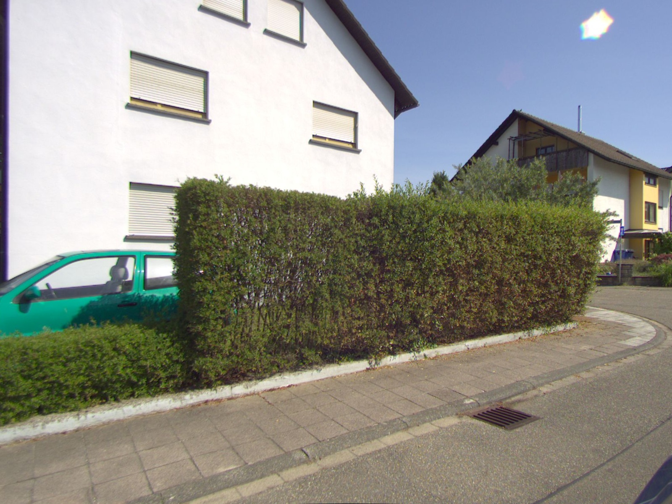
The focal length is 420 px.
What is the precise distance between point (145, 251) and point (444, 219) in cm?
393

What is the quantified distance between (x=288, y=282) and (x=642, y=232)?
28519 millimetres

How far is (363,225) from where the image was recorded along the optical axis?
4.96 metres

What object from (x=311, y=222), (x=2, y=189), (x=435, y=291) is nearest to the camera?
(x=311, y=222)

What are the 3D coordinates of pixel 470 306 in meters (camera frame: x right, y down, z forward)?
(2.11, 0.83, 6.50)

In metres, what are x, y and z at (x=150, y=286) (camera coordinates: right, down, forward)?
(-2.31, 0.41, 5.28)

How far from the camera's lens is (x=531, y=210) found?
6857mm

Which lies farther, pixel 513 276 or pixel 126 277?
pixel 513 276

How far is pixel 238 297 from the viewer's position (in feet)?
16.2

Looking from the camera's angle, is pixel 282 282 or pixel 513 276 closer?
pixel 282 282

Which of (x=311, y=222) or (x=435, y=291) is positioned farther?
(x=435, y=291)

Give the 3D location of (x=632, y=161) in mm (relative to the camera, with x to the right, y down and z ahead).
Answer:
(17744, -5181, 24276)

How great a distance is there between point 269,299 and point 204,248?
4.18 feet

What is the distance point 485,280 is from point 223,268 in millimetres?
4081

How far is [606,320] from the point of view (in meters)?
8.72

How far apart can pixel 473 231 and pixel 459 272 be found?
1.99ft

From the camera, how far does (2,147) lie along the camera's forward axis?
8.38 metres

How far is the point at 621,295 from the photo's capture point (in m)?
14.5

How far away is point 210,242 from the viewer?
13.1 feet

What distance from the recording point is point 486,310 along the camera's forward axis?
257 inches

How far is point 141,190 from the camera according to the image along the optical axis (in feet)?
31.2

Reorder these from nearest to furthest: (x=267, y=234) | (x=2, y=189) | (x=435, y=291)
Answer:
(x=267, y=234) < (x=435, y=291) < (x=2, y=189)

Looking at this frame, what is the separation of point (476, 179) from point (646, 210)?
23.8 metres
